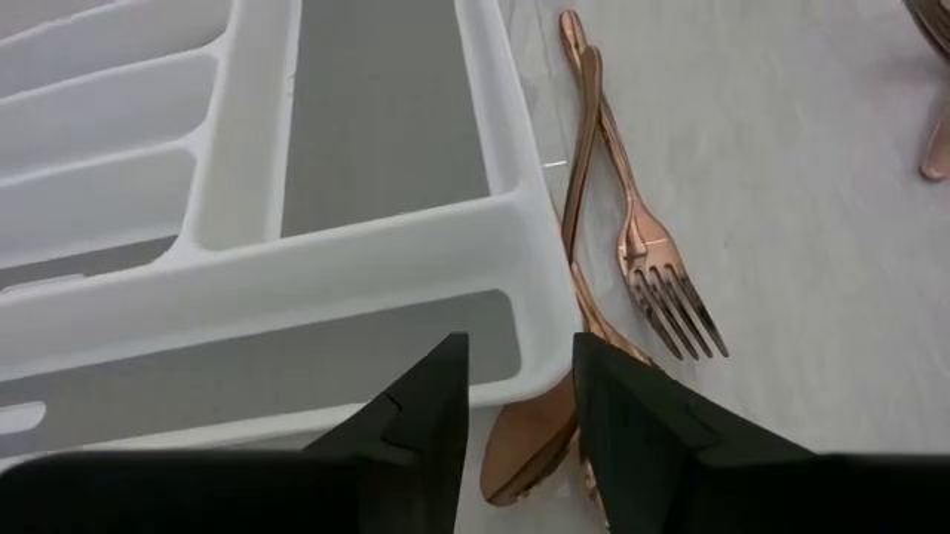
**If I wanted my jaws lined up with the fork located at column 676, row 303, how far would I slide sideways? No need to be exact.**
Right by 61 millimeters

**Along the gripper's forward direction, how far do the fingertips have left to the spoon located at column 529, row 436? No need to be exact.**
13 millimeters

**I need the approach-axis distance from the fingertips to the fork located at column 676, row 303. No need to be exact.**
61 millimeters

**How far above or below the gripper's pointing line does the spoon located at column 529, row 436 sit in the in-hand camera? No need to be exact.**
Down by 35 millimeters

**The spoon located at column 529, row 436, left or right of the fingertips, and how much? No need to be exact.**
Right by 4 millimeters

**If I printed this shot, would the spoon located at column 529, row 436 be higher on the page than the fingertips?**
No

